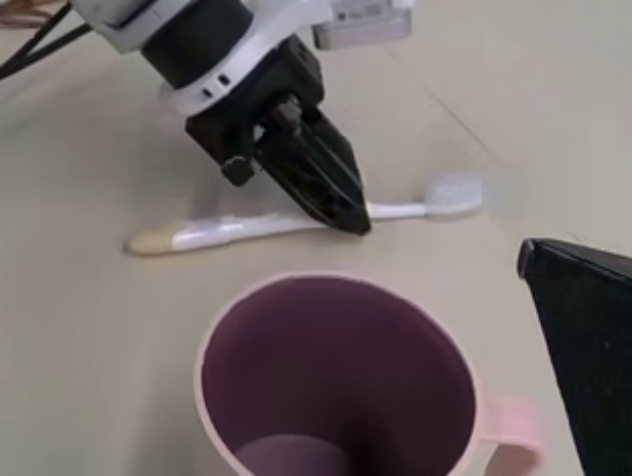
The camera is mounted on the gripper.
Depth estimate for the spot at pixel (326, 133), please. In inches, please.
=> The depth is 14.7 inches.
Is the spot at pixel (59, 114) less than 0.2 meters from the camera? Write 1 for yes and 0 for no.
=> 0
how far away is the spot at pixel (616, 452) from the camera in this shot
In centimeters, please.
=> Close to 8.7 centimeters.
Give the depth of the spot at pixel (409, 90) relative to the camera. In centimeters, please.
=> Around 49.4 centimeters.
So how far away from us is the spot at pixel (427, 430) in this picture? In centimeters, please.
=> It's roughly 25.1 centimeters from the lens.
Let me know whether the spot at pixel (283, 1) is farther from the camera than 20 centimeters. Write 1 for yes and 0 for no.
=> 1
